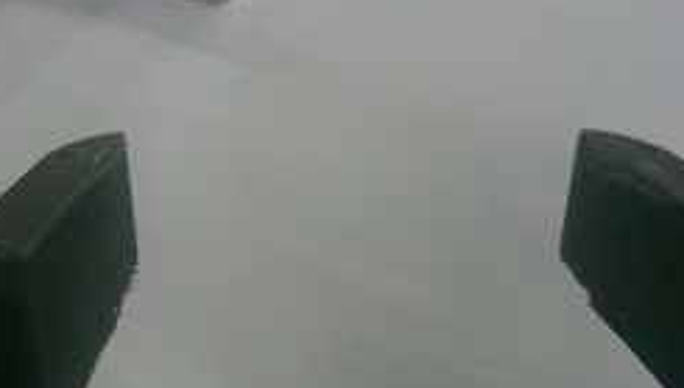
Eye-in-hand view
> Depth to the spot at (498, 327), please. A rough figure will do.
16 centimeters.
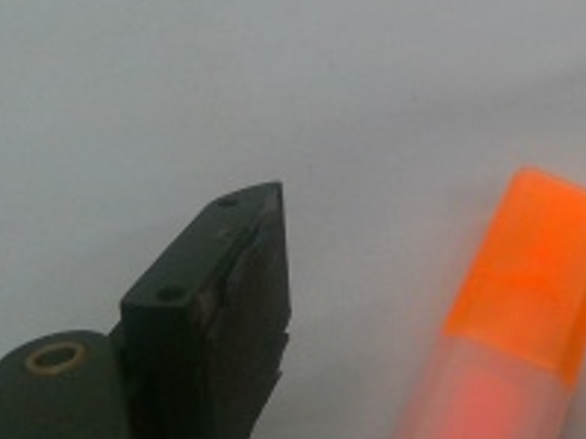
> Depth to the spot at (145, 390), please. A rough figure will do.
7 centimeters.
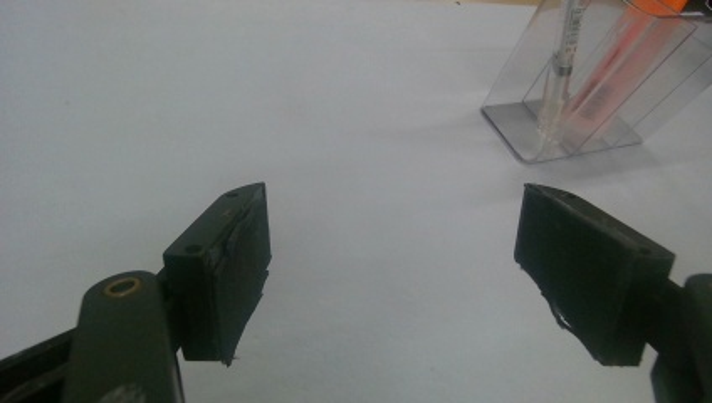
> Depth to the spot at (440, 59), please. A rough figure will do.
30 centimeters.
